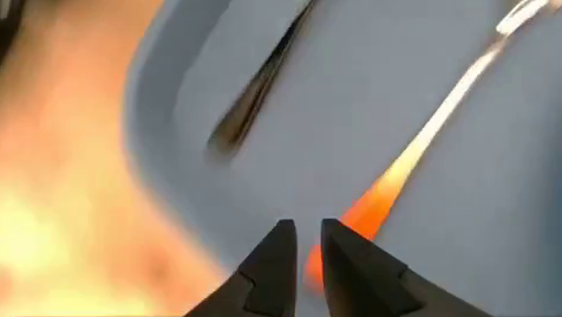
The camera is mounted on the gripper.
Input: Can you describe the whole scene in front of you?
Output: A grey tray with a rounded corner fills most of my view, with long, shiny metal pieces in it that look like utensil handles. One of them has a bright orange end, and my dark gripper fingers are close to it. Outside the tray on the left is a blurry, warm orange-brown surface with bright patches.
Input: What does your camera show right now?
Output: I see a blurry view of shiny metal utensil-like objects in a grey tray, with my black gripper fingers at the bottom.
Input: From this vantage point, how far off is the point near (276, 62) (meters)? Number only.
Output: 0.188
Input: Between pixel (255, 122) and pixel (57, 91), which is further from where the shot was taken?
Output: pixel (57, 91)
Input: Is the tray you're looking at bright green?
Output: No, it's grey.
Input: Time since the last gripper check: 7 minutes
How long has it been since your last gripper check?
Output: 7 minutes
